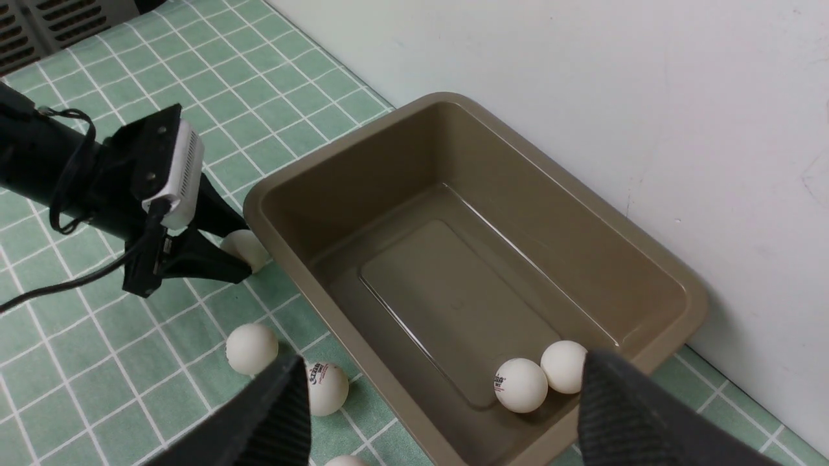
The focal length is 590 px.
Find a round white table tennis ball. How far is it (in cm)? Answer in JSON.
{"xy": [519, 384], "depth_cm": 43.2}
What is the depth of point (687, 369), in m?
0.48
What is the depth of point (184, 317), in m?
0.50
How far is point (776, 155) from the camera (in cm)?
34.1
